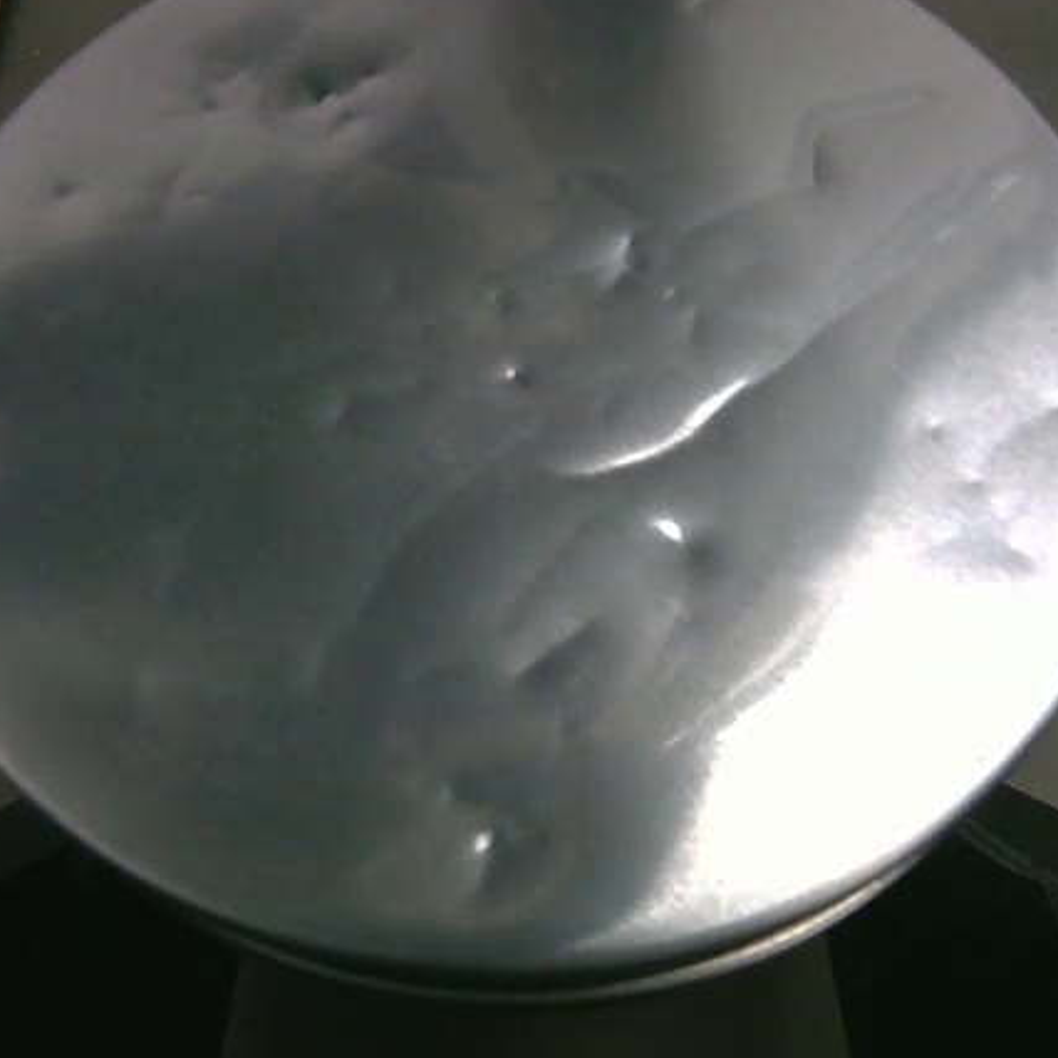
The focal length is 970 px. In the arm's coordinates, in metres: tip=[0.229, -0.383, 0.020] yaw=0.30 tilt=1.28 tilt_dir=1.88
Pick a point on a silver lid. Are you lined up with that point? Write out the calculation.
Silver lid: pixel (511, 464)
Spot straight below the gripper: (534, 708)
Error right in the image ≈ 0.003 m
Error up in the image ≈ -0.010 m, after correcting for the viewing angle (in raw pixels, the point is above the landing spot)
Image right, in the arm's axes = (cos(yaw), sin(yaw)) = (cos(0.30), sin(0.30)) = (0.955, 0.296)
Image up, in the arm's axes = (-sin(yaw), cos(yaw)) = (-0.296, 0.955)
Move = error right × image right + error up × image up = 0.003 × (0.955, 0.296) + (-0.010) × (-0.296, 0.955) = (0.006, -0.009) m
Target = tip + move = (0.229, -0.383) + (0.006, -0.009) = (0.235, -0.392) m
Distance to move = √(0.006² + (-0.009)²) = 0.011 m
Lined up (within 0.02 m)? 0.011 < 0.02, so yes
